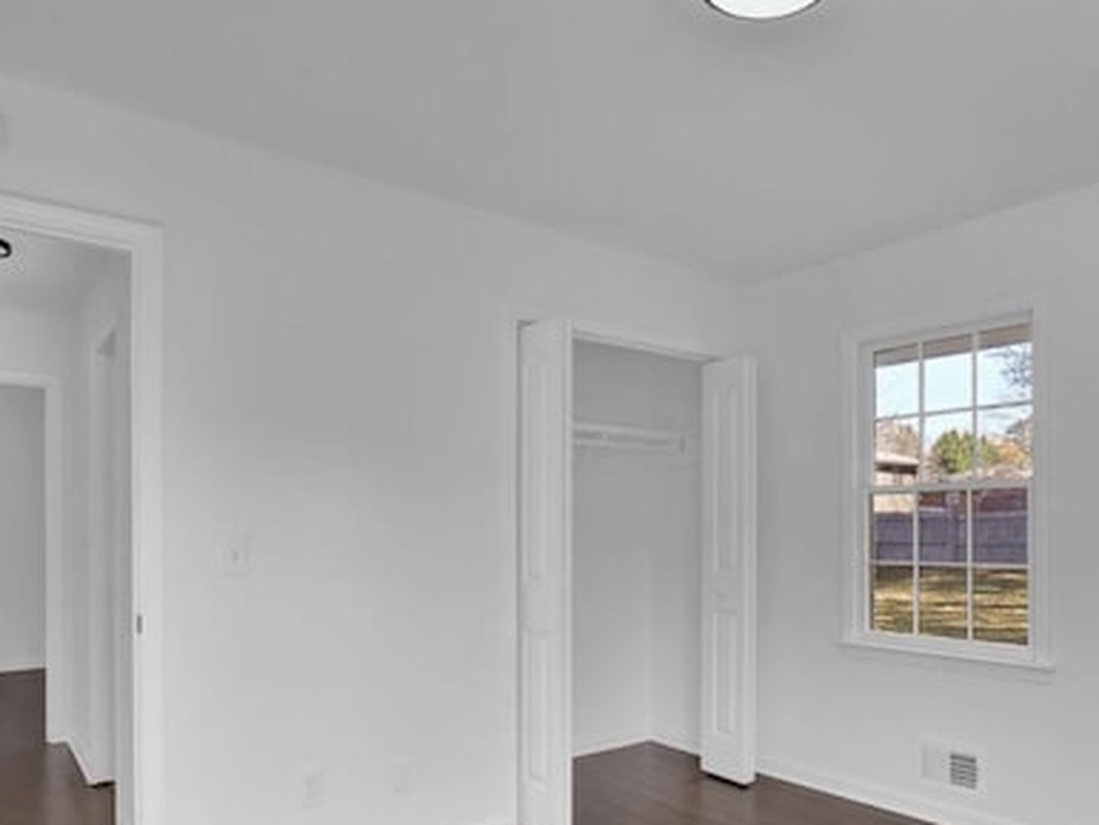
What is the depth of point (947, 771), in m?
3.971
